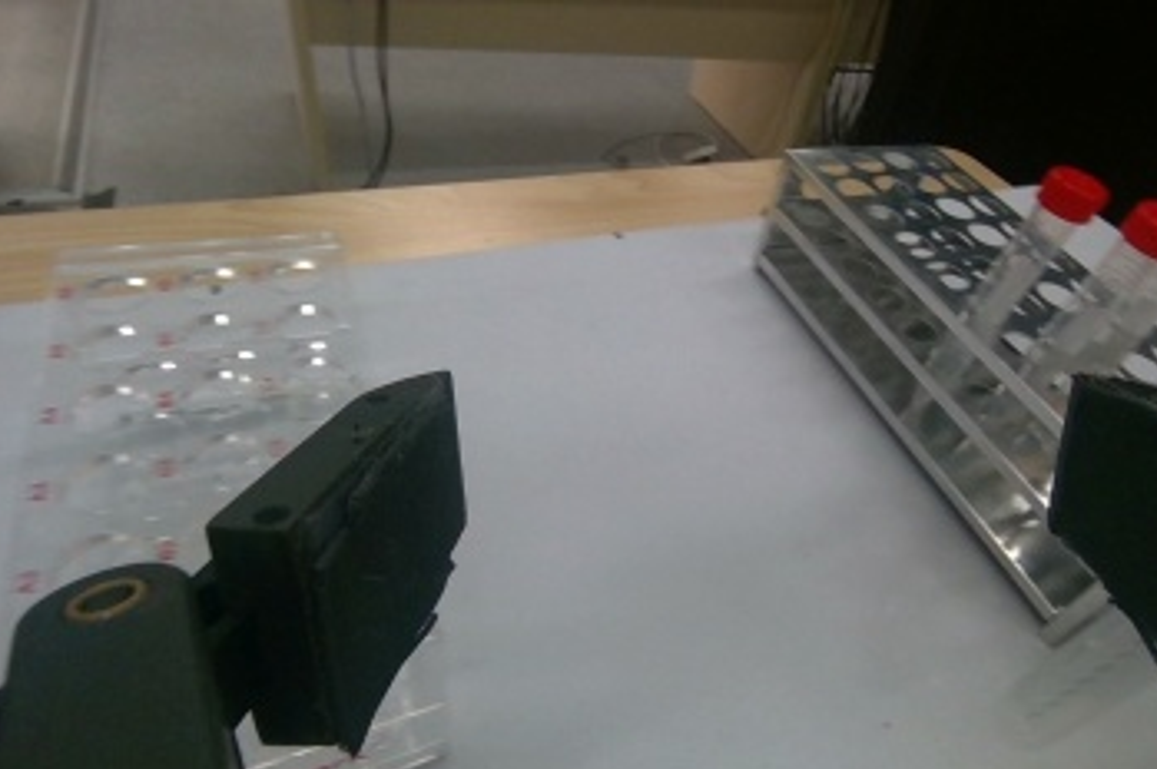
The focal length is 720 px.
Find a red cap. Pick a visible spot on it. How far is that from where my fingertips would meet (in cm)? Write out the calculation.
Where the fingertips would meet: pixel (746, 410), depth ~ 11.2 cm
Red cap: pixel (1072, 190), depth ~ 24.7 cm
Ahead = object depth - fingertip depth = 24.7 - 11.2 = 13.5 cm
Right of the fingertips ~ 12.5 cm
Down from the fingertips ~ -7.4 cm
Distance = sqrt(ahead**2 + right**2 + down**2) = sqrt(13.5**2 + 12.5**2 + (-7.4)**2) = 19.8 cm
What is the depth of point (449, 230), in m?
0.417
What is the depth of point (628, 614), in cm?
24.8
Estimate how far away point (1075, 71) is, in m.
1.167
